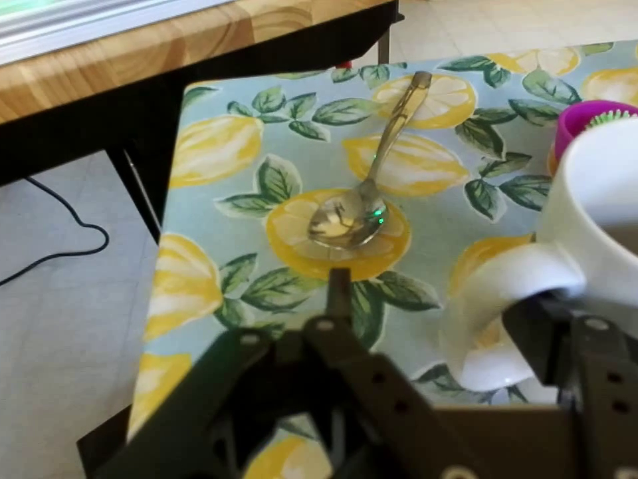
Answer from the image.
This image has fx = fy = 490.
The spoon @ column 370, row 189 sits 11 in from the camera.
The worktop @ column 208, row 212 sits 11 in from the camera.
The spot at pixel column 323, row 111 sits 14 in from the camera.
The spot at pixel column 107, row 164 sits 59 in from the camera.
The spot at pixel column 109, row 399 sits 39 in from the camera.
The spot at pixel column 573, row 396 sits 4 in from the camera.
